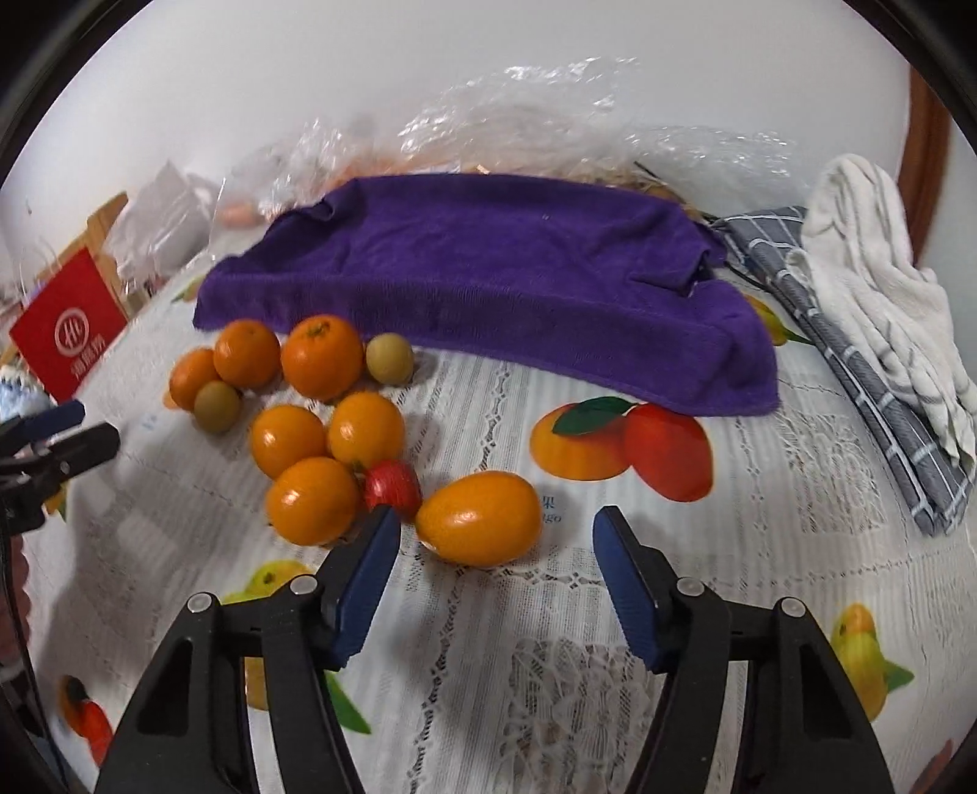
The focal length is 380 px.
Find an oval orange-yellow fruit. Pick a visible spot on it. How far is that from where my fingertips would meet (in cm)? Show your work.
Where the fingertips would meet: at (499, 519), depth ≈ 12.9 cm
Oval orange-yellow fruit: at (483, 519), depth ≈ 11.0 cm
Ahead = object depth - fingertip depth = 11.0 - 12.9 = -1.9 cm
Right of the fingertips ≈ -0.5 cm
Down from the fingertips ≈ -0.6 cm
Total distance = √(ahead² + right² + down²) = √((-1.9)² + (-0.5)² + (-0.6)²) = 2.1 cm
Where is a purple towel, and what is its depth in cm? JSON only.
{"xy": [588, 282], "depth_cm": 22.9}
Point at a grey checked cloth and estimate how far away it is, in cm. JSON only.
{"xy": [764, 229], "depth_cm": 24.6}
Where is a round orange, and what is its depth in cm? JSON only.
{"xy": [323, 349], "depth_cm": 15.6}
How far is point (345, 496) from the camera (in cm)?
12.2
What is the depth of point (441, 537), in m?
0.112
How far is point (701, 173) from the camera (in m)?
0.265
